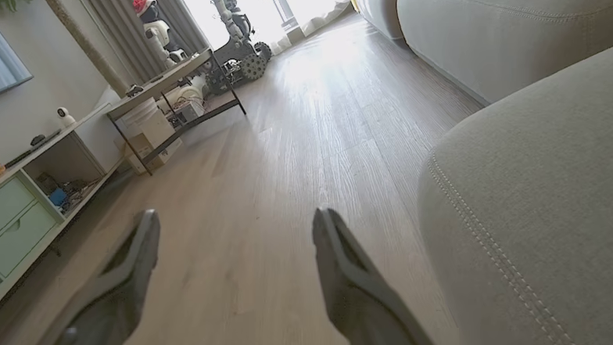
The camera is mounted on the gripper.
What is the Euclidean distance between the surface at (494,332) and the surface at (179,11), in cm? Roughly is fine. I'd say 400 centimetres.
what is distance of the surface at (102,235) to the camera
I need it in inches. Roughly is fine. Approximately 74 inches.
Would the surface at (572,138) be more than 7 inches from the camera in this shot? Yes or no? yes
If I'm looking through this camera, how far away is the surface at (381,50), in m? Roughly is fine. Its depth is about 2.19 metres.
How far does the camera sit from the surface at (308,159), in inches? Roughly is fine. 58 inches, roughly.
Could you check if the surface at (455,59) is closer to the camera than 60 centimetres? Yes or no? no
